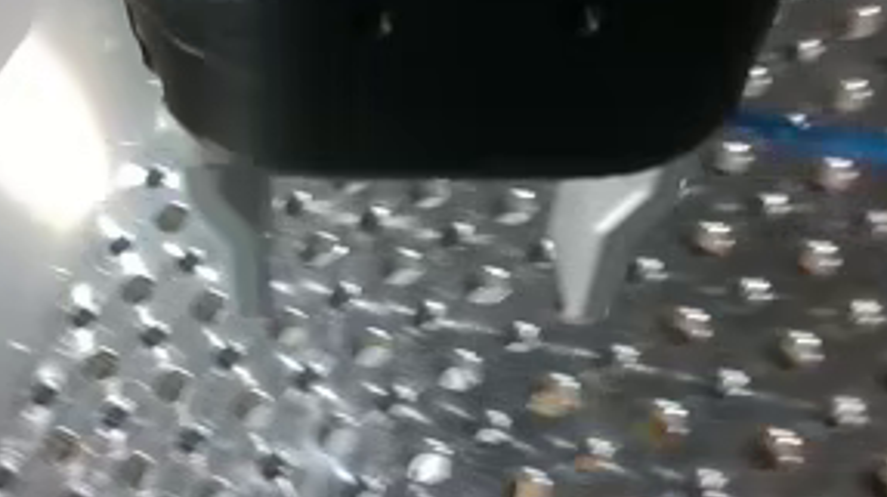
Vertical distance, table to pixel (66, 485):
0.0 in
